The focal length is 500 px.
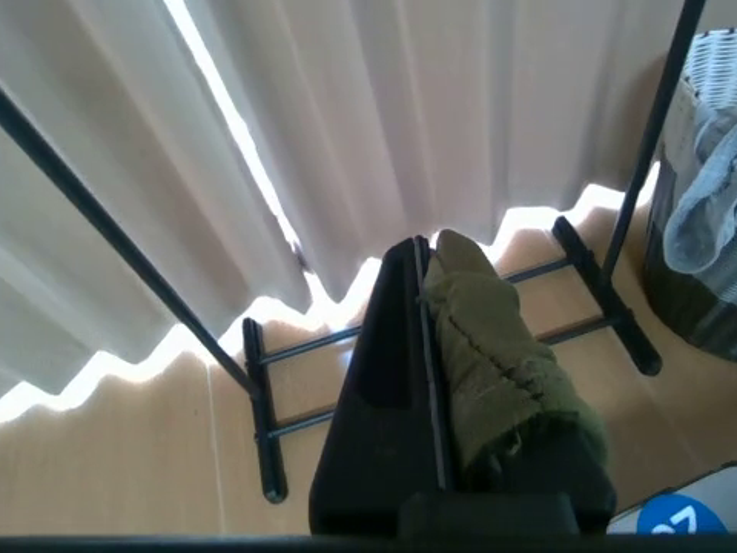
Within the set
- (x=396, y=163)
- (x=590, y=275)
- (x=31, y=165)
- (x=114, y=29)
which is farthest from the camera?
(x=590, y=275)

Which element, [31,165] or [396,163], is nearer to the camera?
[31,165]

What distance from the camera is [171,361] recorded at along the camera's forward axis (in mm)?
1136

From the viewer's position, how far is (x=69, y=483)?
3.356 ft

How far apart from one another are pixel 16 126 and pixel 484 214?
2.619ft

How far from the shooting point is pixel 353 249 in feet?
3.449

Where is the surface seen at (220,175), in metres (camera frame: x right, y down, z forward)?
(-0.235, -0.161, 0.804)

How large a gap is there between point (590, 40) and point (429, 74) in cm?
27.8

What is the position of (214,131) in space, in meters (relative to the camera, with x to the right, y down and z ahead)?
(-0.221, -0.208, 0.723)

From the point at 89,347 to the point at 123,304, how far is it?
0.203 m

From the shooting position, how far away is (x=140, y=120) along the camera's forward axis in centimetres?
74.1

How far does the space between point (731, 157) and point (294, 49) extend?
582 millimetres

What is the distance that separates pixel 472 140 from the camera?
0.881 metres

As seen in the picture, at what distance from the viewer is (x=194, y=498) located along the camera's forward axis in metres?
0.957

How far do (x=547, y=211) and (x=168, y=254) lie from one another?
0.806 metres

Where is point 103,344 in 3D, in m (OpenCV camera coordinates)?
(-0.563, 0.145, 1.085)

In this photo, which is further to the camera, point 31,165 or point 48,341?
point 48,341

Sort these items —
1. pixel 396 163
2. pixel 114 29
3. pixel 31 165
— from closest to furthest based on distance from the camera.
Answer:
1. pixel 114 29
2. pixel 31 165
3. pixel 396 163

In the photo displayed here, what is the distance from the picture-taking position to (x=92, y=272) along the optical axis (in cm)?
91.2

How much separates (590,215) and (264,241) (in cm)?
73.5

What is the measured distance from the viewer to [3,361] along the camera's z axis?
3.363 ft

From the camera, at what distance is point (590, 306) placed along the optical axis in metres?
1.010

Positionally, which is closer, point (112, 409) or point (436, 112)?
point (436, 112)
